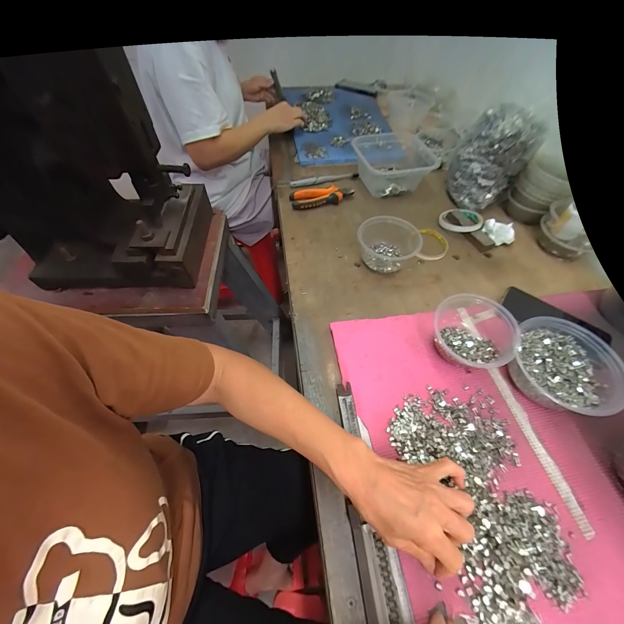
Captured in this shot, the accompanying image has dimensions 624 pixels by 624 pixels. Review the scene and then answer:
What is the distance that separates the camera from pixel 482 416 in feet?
1.230

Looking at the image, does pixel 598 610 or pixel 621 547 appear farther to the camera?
pixel 621 547

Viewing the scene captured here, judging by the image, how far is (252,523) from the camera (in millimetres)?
492

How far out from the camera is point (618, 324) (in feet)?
1.513

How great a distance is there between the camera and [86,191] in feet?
1.430

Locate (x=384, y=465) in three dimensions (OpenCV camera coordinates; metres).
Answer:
(0.076, 0.161, 0.291)

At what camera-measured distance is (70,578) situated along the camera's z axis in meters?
0.203

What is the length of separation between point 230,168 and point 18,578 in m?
0.869

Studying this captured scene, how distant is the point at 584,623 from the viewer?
26.8 centimetres

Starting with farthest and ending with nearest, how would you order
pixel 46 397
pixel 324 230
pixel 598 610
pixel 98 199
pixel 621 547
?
pixel 324 230
pixel 98 199
pixel 621 547
pixel 598 610
pixel 46 397

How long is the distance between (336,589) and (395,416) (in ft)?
0.628

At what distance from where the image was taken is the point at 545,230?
0.571m

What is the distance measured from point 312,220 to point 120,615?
61.5cm

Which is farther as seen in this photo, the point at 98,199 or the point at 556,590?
the point at 98,199

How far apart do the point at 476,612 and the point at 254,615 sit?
1.116ft

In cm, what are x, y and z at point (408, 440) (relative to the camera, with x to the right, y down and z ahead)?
(12.4, 16.5, 35.6)

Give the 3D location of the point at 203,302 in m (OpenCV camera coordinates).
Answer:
(-0.209, -0.019, 0.530)

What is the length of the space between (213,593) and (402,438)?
406mm

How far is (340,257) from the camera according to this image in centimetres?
55.6

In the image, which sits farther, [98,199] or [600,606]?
[98,199]

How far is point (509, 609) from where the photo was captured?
0.271m

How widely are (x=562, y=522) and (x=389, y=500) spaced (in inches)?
8.69

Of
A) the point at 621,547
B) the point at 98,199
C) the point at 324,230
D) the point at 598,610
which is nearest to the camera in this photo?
the point at 598,610
